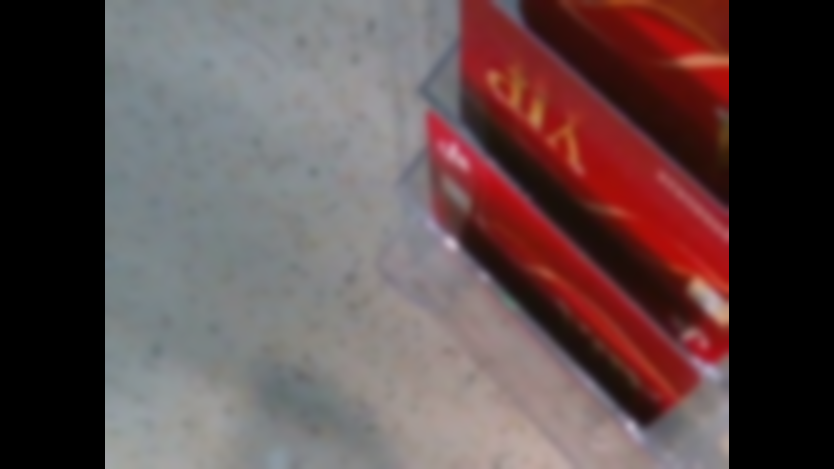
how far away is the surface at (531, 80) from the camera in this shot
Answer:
Judging by eye, the surface at (531, 80) is 14.9 centimeters from the camera.
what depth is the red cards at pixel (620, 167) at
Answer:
The red cards at pixel (620, 167) sit 14.2 centimeters from the camera.
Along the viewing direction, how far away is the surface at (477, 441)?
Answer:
The camera is separated from the surface at (477, 441) by 23.4 centimeters.
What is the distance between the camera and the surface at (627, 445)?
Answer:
The surface at (627, 445) has a depth from the camera of 21.3 centimeters.
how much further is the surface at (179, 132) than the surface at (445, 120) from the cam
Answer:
Along the depth axis, the surface at (179, 132) lies beyond the surface at (445, 120) by 12.3 centimeters.
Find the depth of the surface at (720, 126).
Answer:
The surface at (720, 126) appears at a camera distance of 13.0 centimeters.
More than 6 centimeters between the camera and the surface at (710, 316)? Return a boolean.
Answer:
True
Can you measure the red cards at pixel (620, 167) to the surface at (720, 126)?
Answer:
A straight line from the red cards at pixel (620, 167) to the surface at (720, 126) would be 2.0 centimeters long.
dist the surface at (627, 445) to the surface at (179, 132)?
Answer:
The surface at (627, 445) and the surface at (179, 132) sit about 19.5 centimeters from each other.
